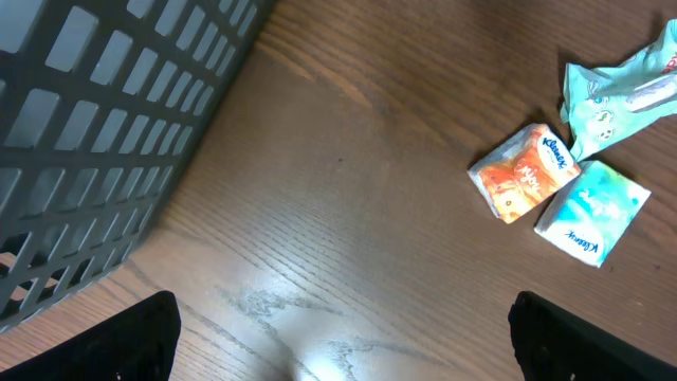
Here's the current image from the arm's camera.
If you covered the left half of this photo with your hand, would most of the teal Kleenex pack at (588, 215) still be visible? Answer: yes
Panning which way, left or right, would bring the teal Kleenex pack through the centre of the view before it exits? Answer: right
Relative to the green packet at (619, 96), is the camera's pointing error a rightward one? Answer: no
